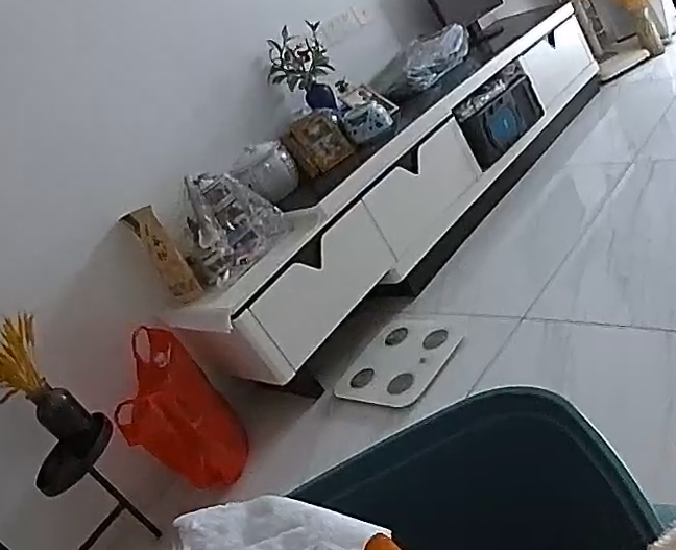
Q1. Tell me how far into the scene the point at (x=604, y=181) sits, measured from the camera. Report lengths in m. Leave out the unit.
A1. 1.82

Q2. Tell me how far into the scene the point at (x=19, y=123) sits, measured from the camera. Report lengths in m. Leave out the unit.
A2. 1.50

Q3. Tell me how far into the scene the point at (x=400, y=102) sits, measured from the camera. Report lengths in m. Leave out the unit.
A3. 2.05

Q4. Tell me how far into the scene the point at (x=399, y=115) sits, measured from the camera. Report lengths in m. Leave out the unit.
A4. 1.95

